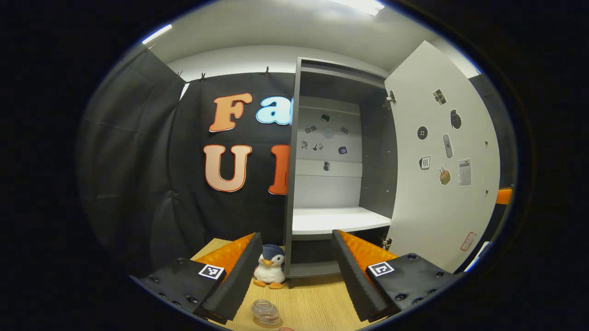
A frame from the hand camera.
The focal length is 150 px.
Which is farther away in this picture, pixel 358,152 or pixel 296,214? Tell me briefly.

I think pixel 358,152.

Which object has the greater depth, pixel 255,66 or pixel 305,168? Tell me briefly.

The farther one is pixel 255,66.

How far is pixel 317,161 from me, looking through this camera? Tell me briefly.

The camera is 0.659 meters from pixel 317,161.

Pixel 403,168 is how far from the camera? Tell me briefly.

0.369 meters, roughly.

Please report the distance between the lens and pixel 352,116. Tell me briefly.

Roughly 0.699 meters from the viewpoint.

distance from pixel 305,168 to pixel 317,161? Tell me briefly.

About 0.064 meters.

